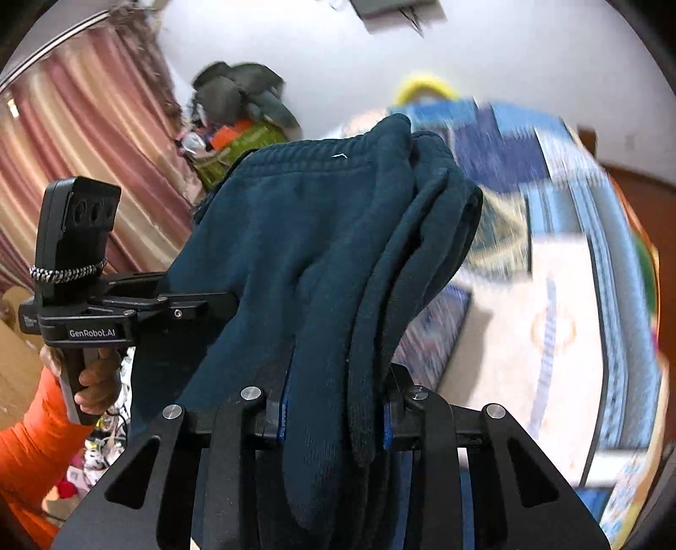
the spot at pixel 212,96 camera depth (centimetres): 118.6
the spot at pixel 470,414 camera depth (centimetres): 6.6
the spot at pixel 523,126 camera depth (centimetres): 37.0
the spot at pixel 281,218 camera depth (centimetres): 16.1
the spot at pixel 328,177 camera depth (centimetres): 16.1
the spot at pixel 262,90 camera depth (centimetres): 125.4
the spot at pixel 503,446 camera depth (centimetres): 4.7
